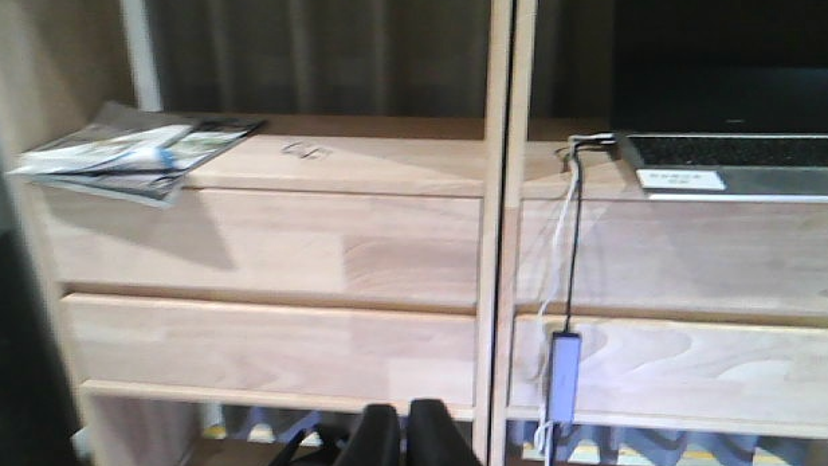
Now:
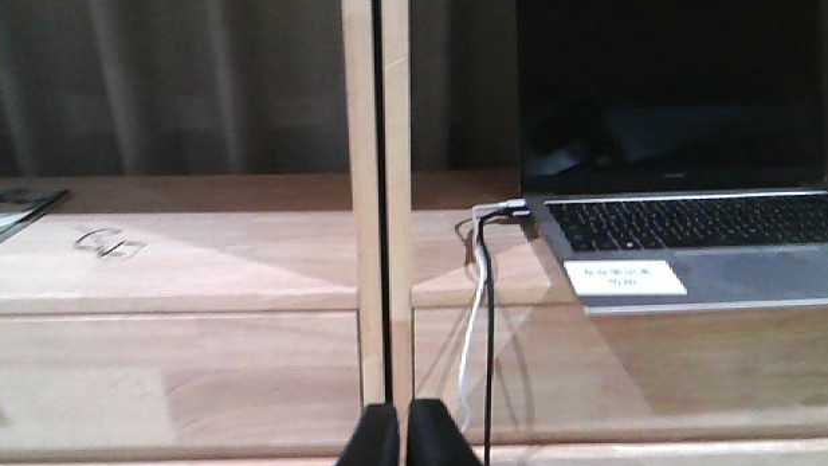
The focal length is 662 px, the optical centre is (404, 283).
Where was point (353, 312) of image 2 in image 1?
[479, 198]
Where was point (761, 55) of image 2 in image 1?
[815, 28]
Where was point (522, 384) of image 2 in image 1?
[599, 263]
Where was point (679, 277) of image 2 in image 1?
[722, 180]
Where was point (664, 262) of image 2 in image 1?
[713, 172]
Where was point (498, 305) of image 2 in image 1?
[585, 199]
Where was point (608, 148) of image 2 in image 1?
[683, 97]
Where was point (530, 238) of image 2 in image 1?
[614, 159]
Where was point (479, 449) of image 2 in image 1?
[563, 316]
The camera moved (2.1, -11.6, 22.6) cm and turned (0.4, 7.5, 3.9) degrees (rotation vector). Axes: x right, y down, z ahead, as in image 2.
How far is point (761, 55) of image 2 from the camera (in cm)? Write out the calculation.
Match in image 1: (815, 28)
Lens distortion: small
Corrected for the turn = (815, 28) rotated by (-0.4, -7.5, -3.9) degrees = (686, 27)
Shift in x = 686 − 761 = -75 px
Pixels from centre = 686 − 404 = 282 px
Depth = (focal length × move right − pixels from centre × move ahead) / shift = (662 × 2.1 − 282 × 22.6) / (-75) = (1390.2 − 6373.2) / (-75) = -4983 / (-75) = 66.4 cm
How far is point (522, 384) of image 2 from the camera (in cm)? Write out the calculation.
Match in image 1: (599, 263)
Lens distortion: small
Corrected for the turn = (599, 263) rotated by (-0.4, -7.5, -3.9) degrees = (506, 258)
Shift in y = 258 − 384 = -126 px
Pixels from centre = 258 − 283 = -25 px
Depth = (focal length × move down − pixels from centre × move ahead) / shift = (662 × (-11.6) − (-25) × 22.6) / (-126) = (-7679.2 − (-565)) / (-126) = -7114.2 / (-126) = 56.5 cm
